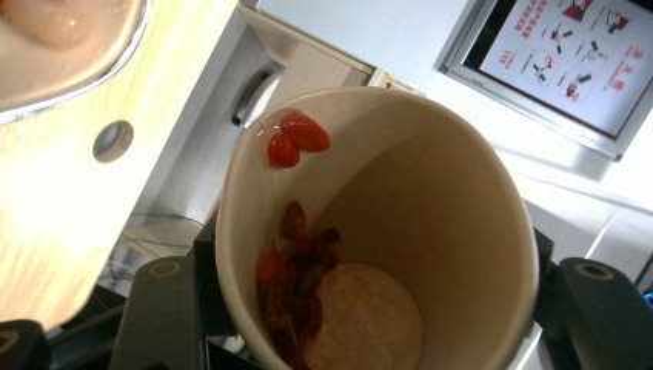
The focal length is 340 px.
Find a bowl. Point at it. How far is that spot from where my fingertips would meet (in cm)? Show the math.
Where the fingertips would meet: pixel (352, 204), depth ≈ 11.2 cm
Bowl: pixel (408, 185), depth ≈ 12.2 cm
Ahead = object depth - fingertip depth = 12.2 - 11.2 = 1.0 cm
Right of the fingertips ≈ 2.1 cm
Down from the fingertips ≈ -0.6 cm
Straight-line distance = sqrt(ahead^2 + right^2 + down^2) = sqrt(1.0^2 + 2.1^2 + (-0.6)^2) = 2.4 cm
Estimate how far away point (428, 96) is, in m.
1.425
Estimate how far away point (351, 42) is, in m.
1.436
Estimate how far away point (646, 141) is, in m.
1.352
